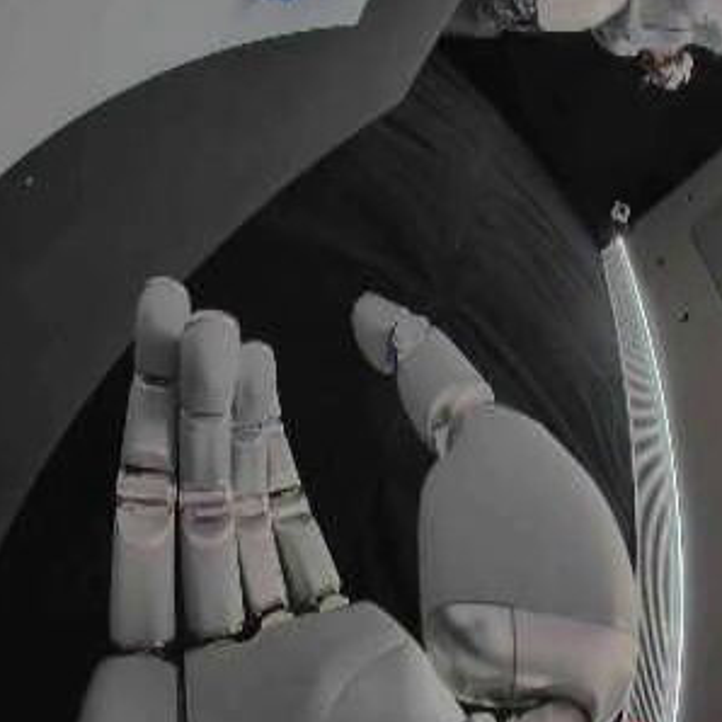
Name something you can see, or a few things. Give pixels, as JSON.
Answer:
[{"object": "flat palm", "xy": [262, 568]}]

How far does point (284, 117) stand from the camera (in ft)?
0.877

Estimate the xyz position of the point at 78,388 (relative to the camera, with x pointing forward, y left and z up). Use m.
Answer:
(0.182, 0.204, -0.009)

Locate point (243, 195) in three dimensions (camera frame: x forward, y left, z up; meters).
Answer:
(0.294, 0.112, 0.132)

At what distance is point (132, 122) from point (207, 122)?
0.216 feet

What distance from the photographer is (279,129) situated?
277 mm

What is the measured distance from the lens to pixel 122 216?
0.150 metres

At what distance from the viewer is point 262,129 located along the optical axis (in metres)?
0.247

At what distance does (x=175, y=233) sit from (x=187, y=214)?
1.5cm

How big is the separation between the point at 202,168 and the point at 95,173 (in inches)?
3.79

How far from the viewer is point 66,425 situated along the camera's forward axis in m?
0.181

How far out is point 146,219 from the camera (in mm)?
174

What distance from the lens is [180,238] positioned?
0.229 meters

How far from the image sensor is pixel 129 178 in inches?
5.48
